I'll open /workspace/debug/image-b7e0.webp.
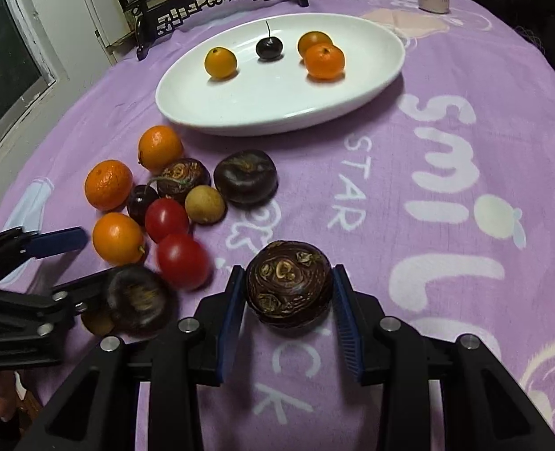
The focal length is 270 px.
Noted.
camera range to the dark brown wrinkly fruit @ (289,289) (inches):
4.2
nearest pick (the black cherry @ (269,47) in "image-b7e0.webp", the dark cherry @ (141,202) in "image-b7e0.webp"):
dark cherry
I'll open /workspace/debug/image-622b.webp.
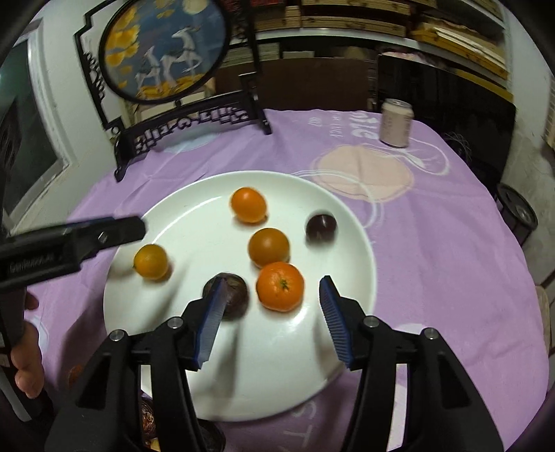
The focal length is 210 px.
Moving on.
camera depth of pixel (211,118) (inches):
17.6
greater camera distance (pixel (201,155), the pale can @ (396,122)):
pixel (201,155)
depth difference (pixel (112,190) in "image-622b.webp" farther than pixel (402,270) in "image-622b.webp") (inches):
7.6
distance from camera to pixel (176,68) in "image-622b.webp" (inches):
13.0
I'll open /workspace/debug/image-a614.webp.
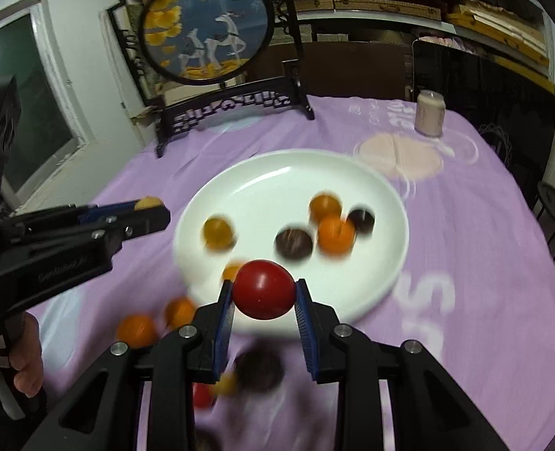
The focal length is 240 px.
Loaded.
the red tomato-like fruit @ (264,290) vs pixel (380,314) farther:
pixel (380,314)
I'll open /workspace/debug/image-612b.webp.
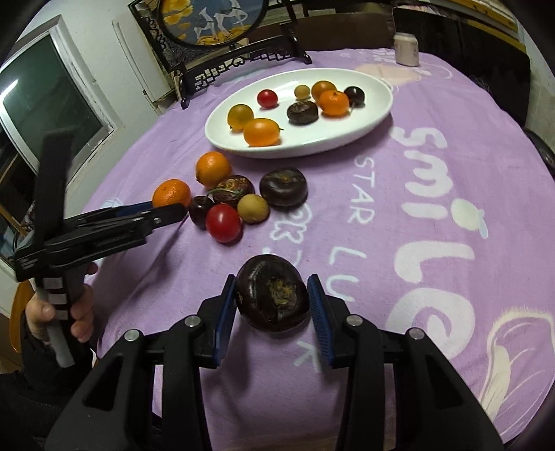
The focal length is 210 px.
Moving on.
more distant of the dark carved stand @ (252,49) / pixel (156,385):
dark carved stand @ (252,49)
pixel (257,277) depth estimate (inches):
4.2
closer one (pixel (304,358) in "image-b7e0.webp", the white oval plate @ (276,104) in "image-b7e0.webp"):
pixel (304,358) in "image-b7e0.webp"
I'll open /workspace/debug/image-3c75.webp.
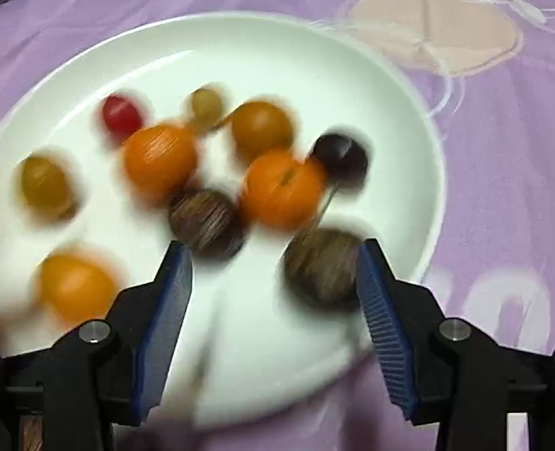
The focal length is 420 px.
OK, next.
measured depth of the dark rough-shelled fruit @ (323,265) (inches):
6.3
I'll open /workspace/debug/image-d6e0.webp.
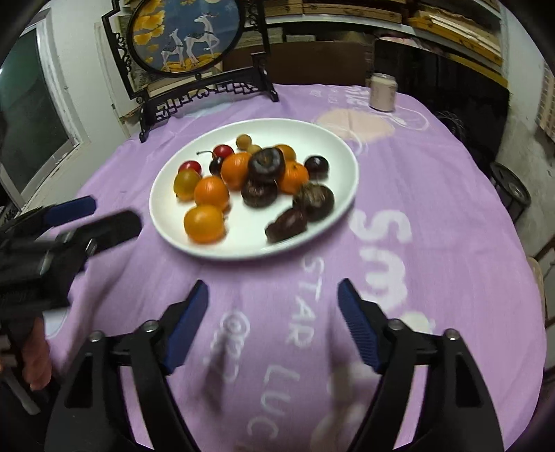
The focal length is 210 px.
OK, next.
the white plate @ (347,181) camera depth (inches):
8.5
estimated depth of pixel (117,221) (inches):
3.6
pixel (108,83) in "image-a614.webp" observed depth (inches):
36.5
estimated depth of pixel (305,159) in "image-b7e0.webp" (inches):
7.4
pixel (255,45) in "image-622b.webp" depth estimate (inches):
13.2
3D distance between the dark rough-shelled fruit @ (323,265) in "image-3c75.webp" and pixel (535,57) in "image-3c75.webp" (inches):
10.3
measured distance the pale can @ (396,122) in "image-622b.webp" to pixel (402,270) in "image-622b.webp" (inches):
11.6
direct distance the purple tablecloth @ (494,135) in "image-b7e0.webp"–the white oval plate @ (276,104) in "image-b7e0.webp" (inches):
7.5
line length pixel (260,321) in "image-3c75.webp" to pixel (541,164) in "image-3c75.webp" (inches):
7.3
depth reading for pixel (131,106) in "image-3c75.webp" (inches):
8.9
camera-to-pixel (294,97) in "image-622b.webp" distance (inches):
37.6
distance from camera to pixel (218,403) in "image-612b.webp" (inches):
3.9
